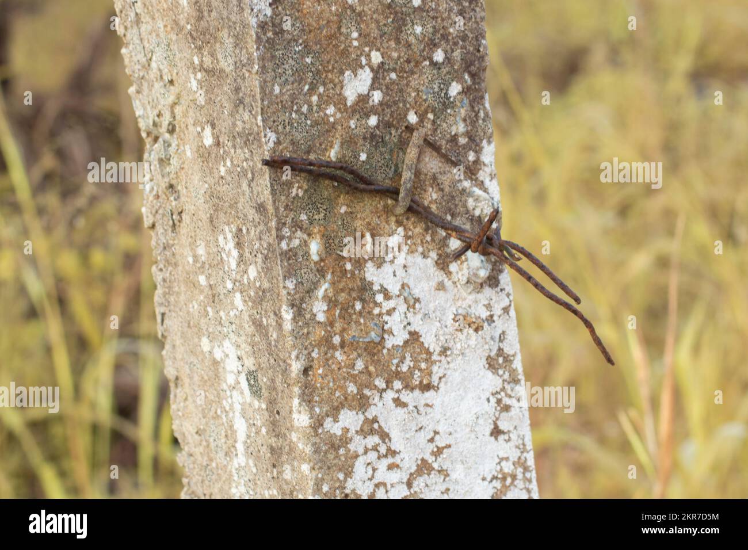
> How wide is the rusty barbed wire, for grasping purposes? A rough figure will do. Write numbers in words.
One inch
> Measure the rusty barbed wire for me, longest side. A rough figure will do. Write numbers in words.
Six inches
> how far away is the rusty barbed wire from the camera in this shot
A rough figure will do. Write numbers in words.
Seventeen inches
